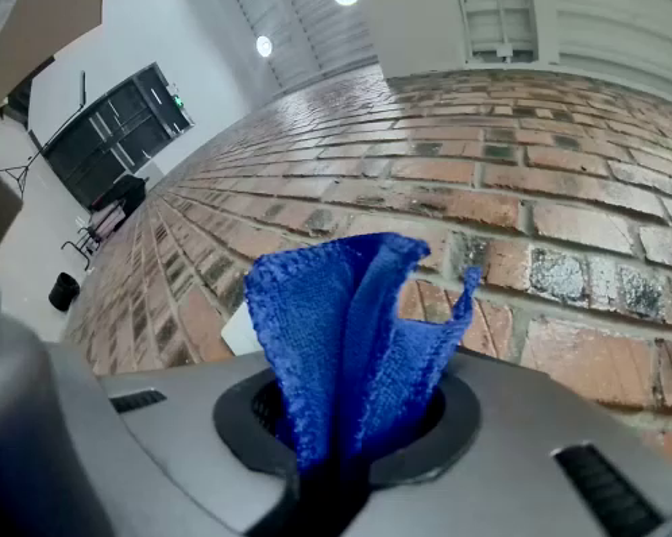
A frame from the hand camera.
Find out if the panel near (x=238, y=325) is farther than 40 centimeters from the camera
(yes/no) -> No
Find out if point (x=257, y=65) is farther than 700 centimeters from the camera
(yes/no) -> No
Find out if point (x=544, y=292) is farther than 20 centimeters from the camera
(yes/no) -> No
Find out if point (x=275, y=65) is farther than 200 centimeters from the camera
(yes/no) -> Yes
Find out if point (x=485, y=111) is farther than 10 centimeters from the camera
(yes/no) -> Yes
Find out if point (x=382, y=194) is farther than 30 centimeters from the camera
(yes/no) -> No
